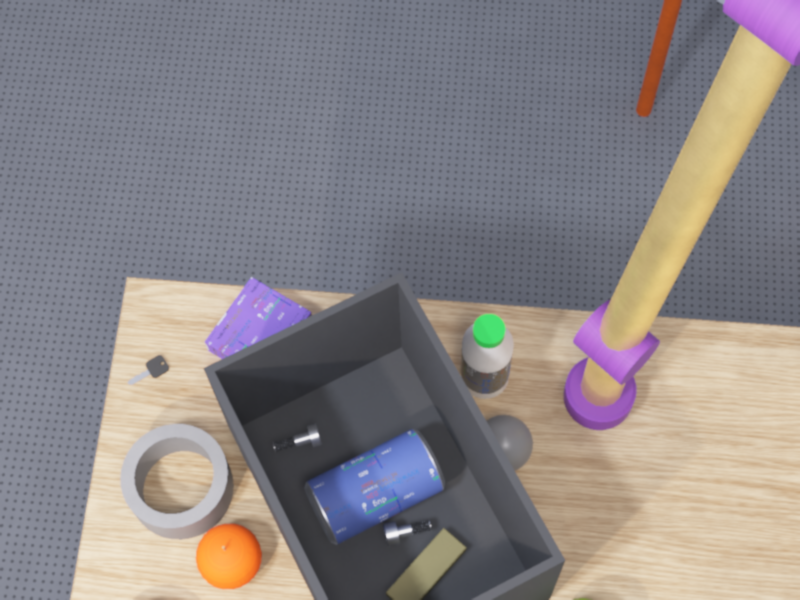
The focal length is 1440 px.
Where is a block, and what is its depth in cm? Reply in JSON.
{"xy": [427, 568], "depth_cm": 136.3}
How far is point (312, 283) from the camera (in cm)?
249.9
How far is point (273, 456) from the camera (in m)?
1.425
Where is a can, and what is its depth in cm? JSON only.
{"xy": [375, 486], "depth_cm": 134.4}
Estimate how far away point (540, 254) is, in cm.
251.1
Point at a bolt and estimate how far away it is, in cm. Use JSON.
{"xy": [300, 439], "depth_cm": 141.3}
